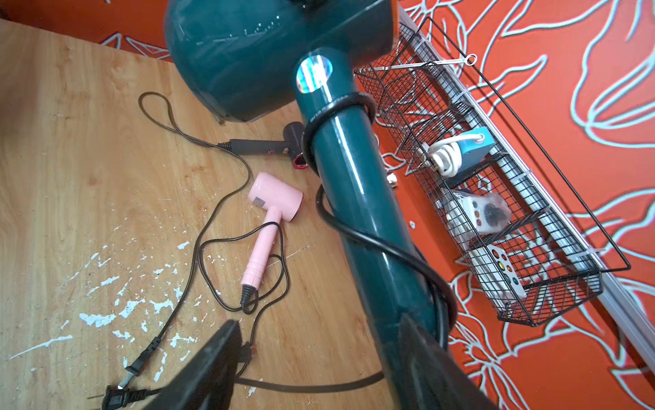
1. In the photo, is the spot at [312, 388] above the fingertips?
No.
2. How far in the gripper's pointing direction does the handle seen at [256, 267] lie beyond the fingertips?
10.6 inches.
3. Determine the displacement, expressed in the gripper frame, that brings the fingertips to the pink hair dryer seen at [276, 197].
It's 4.0 inches left, 5.2 inches down and 15.4 inches forward.
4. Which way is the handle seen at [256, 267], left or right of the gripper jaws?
Left, that's it.
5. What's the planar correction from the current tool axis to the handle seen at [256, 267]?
To center the handle seen at [256, 267] on the tool axis, the gripper moves 4.9 inches left and 8.2 inches down.
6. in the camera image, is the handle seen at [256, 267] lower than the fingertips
No.
